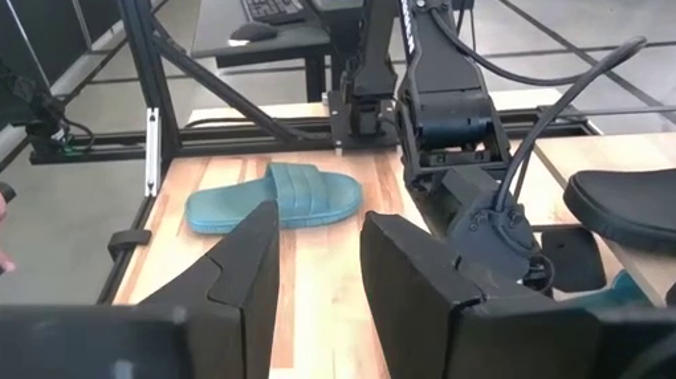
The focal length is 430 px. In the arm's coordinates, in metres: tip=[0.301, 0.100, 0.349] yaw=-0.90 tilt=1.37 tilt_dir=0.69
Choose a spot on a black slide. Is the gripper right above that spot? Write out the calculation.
Black slide: at (638, 207)
Going straight down, the gripper lands: below the image
Offset right in the image ≈ 0.274 m
Offset up in the image ≈ 0.186 m
Image right, in the arm's axes = (cos(yaw), sin(yaw)) = (cos(-0.90), sin(-0.90)) = (0.622, -0.783)
Image up, in the arm's axes = (-sin(yaw), cos(yaw)) = (0.783, 0.622)
Move = offset right * image right + offset up * image up = 0.274 * (0.622, -0.783) + 0.186 * (0.783, 0.622) = (0.316, -0.099) m
Target = tip + move = (0.301, 0.100) + (0.316, -0.099) = (0.617, 0.001) m
Length of the move = sqrt(0.316^2 + (-0.099)^2) = 0.331 m
Lined up (within 0.02 m)? 0.331 >= 0.02, so no
